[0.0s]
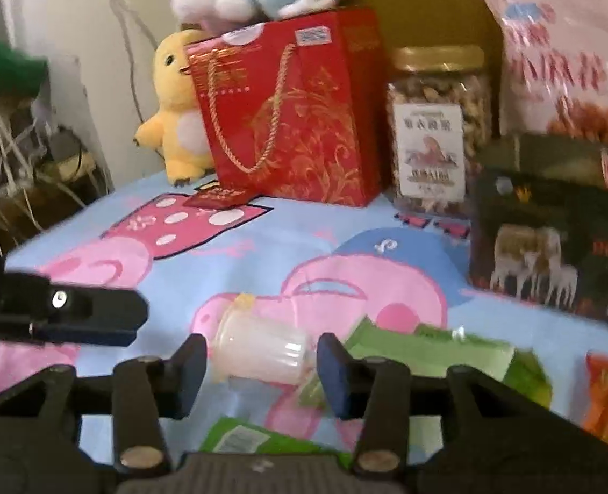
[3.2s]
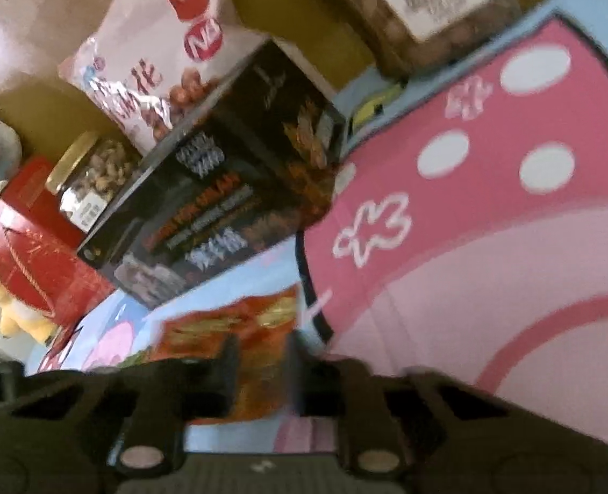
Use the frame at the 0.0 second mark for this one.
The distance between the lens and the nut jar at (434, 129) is 31.7 centimeters.
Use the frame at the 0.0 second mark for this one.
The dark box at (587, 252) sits 18.4 centimeters from the camera.
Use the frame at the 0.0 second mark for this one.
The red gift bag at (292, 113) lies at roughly 38.3 centimeters from the camera.
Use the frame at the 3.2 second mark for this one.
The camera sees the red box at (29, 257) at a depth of 43.0 centimeters.
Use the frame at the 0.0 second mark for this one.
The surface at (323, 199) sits 41.8 centimeters from the camera.
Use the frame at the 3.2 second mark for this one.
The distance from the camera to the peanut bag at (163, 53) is 31.5 centimeters.
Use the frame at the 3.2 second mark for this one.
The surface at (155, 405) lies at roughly 6.9 centimeters from the camera.
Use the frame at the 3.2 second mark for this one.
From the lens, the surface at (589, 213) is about 10.1 centimeters away.
